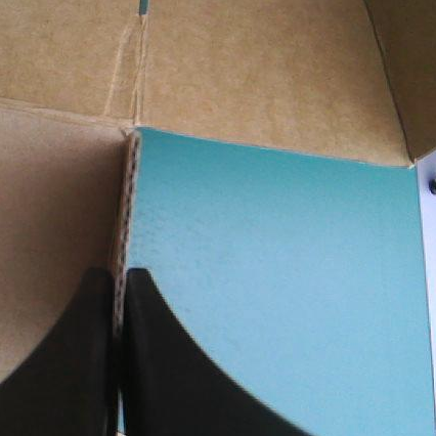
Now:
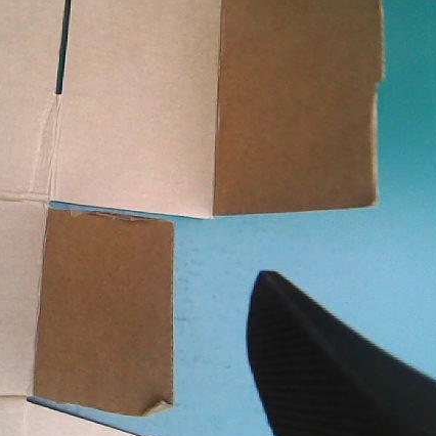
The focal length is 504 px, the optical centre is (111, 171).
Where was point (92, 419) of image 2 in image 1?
hidden
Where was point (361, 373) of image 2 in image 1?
on the gripper
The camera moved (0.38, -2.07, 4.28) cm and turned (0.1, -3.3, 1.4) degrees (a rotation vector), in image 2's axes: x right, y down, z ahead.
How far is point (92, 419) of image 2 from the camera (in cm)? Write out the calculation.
Match in image 1: hidden, so can't triangulate
Depth: about 27.4 cm
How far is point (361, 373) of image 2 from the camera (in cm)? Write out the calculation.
Match in image 1: it moves with the camera, so can't triangulate
Depth: about 7.8 cm
